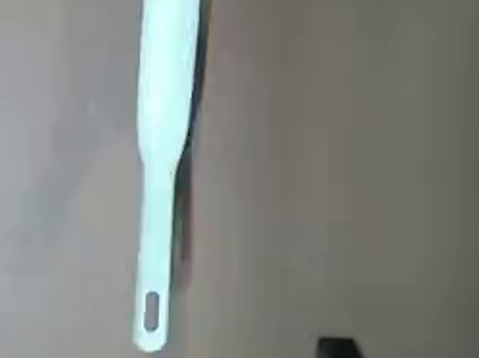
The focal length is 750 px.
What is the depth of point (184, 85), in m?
0.535
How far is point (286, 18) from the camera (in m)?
0.570
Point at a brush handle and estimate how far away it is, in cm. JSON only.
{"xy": [152, 293], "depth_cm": 53.2}
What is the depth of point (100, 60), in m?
0.576
